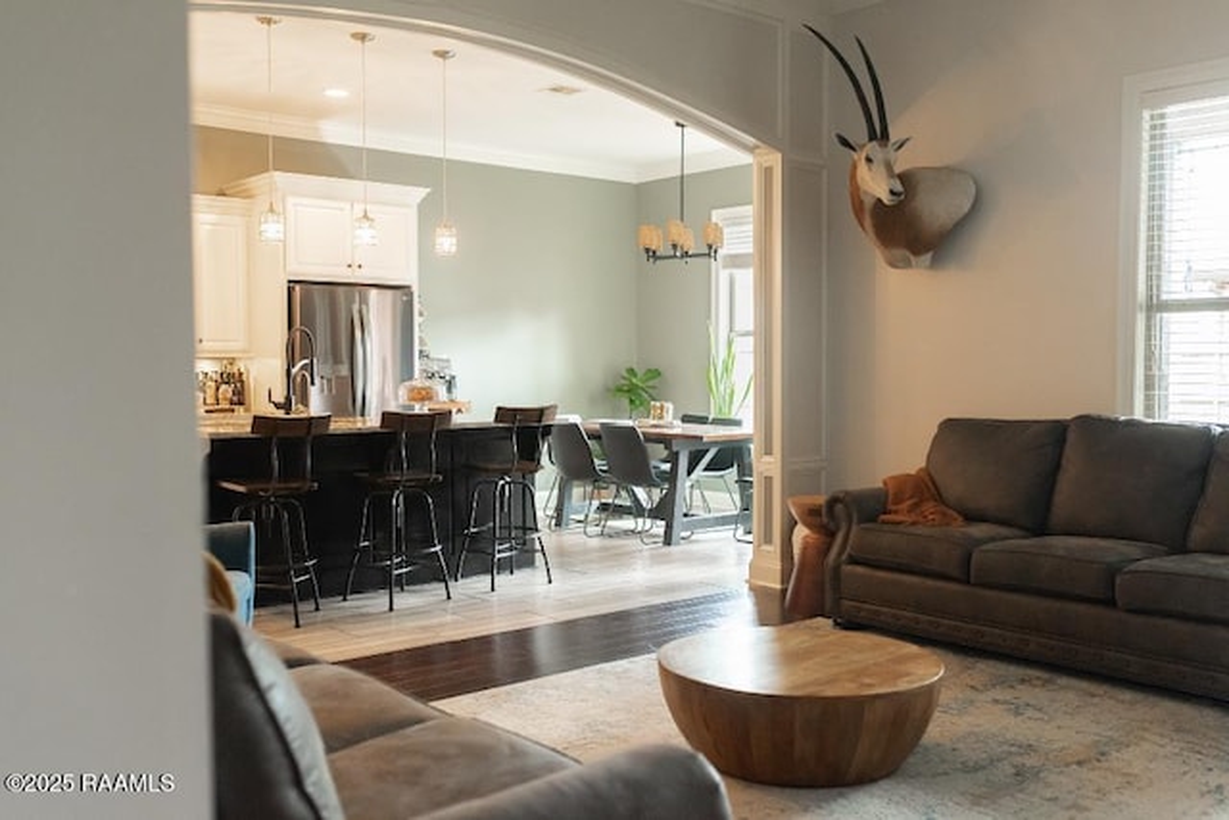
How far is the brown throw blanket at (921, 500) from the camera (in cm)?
535.5
